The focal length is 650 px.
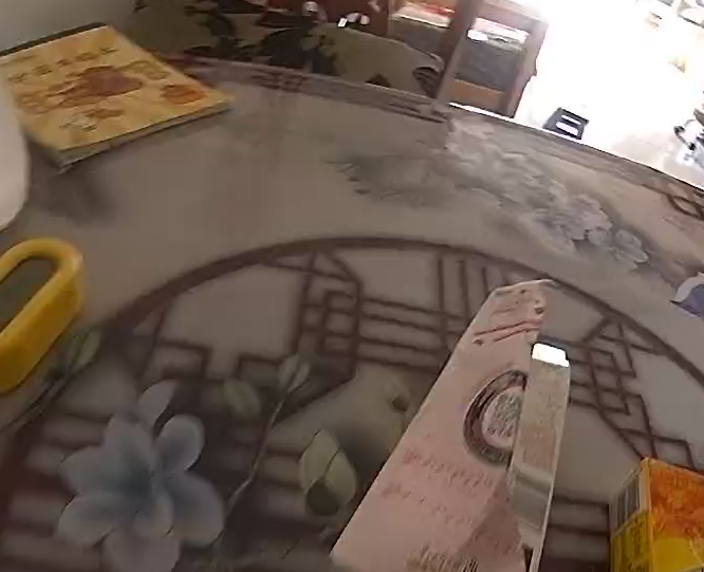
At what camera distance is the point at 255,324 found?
0.328 m

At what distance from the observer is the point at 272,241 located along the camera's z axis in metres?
0.383

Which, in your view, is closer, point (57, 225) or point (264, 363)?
point (264, 363)

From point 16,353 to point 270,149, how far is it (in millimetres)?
255

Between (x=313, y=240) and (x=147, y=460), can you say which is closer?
(x=147, y=460)

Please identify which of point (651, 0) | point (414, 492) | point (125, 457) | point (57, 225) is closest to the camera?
point (414, 492)

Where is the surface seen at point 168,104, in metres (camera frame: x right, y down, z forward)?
(-0.140, -0.146, 0.481)

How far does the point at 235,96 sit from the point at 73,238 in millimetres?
223

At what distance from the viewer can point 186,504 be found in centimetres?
24.3

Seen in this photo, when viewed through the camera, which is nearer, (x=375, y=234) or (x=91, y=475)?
(x=91, y=475)

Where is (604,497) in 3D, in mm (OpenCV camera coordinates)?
(123, 98, 286)

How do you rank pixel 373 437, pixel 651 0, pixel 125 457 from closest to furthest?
1. pixel 125 457
2. pixel 373 437
3. pixel 651 0

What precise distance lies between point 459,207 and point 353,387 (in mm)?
194

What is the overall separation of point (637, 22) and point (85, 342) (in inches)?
190.95

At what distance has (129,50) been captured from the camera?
21.72 inches

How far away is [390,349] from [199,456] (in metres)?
0.116

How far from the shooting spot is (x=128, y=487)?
0.800 ft

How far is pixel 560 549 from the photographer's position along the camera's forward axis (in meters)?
0.259

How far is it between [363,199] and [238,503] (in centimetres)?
24.2

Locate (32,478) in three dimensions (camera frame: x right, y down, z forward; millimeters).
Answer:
(-133, 73, 238)

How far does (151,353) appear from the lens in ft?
0.985

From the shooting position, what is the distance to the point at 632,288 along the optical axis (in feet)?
1.412

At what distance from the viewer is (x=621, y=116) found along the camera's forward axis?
3.029 m
